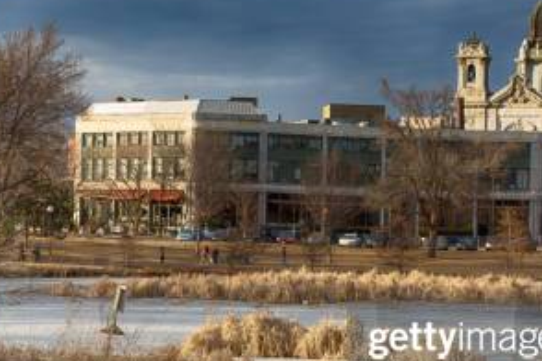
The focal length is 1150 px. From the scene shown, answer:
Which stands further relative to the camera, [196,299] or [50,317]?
[196,299]

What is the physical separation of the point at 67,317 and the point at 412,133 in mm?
52511

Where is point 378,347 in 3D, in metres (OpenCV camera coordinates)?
(1.89, 2.93, 20.08)

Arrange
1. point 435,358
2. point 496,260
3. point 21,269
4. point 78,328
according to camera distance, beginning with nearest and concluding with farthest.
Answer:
point 435,358 < point 78,328 < point 21,269 < point 496,260

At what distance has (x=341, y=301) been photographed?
3318cm

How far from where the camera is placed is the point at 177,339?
2086 cm

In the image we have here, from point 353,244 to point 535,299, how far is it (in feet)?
150

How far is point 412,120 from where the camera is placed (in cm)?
8018

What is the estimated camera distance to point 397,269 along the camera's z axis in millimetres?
44919

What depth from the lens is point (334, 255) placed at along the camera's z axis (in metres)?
63.6

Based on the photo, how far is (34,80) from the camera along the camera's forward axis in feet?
72.9

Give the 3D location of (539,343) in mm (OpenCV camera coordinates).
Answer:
(5295, 3223, 22678)

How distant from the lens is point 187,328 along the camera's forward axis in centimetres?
2351

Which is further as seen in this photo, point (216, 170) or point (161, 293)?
point (216, 170)

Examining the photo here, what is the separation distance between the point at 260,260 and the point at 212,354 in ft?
129

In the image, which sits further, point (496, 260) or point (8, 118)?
point (496, 260)

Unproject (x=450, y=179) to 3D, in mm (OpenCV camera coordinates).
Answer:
(11372, -45, 73033)

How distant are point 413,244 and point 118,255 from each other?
18.0 m

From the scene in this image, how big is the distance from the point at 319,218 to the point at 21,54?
142 feet

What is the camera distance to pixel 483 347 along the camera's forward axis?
2198 centimetres

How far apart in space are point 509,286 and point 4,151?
66.1 ft

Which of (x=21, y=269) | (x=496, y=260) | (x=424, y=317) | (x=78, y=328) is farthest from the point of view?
(x=496, y=260)

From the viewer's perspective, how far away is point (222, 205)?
7651 centimetres
